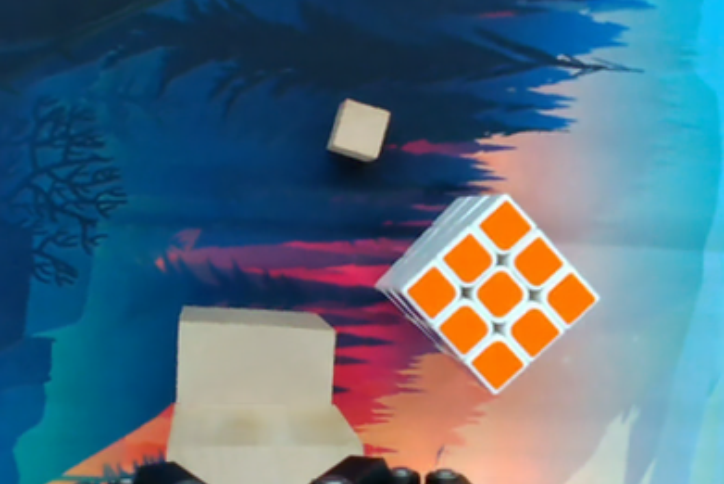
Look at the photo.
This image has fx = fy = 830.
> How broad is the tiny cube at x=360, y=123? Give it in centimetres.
2.2 centimetres
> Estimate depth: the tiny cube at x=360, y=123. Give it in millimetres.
348 millimetres
